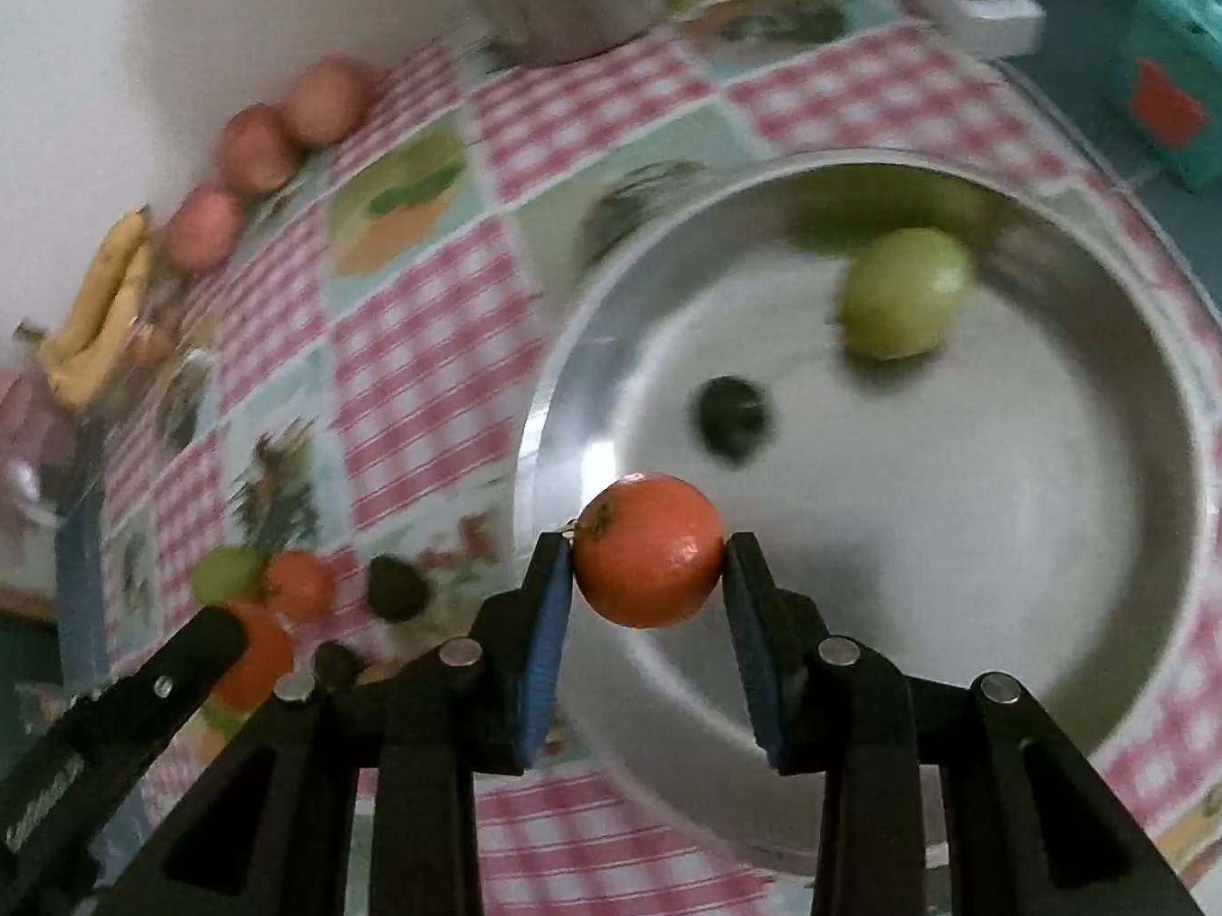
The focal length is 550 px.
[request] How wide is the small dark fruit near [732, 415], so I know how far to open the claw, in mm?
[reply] 29 millimeters
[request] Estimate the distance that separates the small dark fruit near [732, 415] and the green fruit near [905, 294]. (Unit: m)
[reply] 0.068 meters
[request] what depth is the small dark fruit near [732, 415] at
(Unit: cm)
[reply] 17.6 centimeters
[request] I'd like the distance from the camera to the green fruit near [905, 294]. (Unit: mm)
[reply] 154 millimeters
